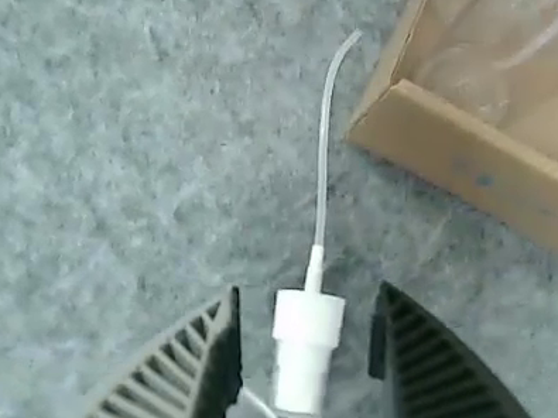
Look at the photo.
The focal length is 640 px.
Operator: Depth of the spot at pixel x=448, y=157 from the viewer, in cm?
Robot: I'd say 21.5 cm.
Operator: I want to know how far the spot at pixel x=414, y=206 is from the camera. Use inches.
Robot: Somewhere near 9.5 in.
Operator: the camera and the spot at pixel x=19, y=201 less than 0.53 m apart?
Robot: Yes.
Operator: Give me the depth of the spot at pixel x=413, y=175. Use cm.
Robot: 24.4 cm or so.
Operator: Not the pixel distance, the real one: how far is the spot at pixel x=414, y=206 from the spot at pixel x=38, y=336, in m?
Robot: About 0.142 m, straight-line.
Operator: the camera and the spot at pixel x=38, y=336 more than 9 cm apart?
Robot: Yes.
